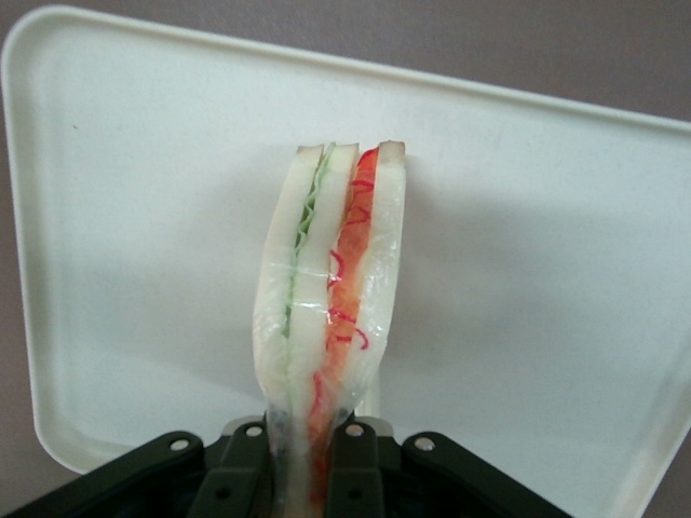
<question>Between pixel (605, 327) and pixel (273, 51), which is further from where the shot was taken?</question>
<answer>Pixel (605, 327).</answer>
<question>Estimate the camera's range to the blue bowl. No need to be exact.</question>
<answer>There isn't a blue bowl in this view.</answer>
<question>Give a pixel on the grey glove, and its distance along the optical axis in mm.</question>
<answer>I can't answer that: there isn't a grey glove in the photo.</answer>
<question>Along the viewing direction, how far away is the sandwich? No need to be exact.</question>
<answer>Estimated at 143 millimetres.</answer>
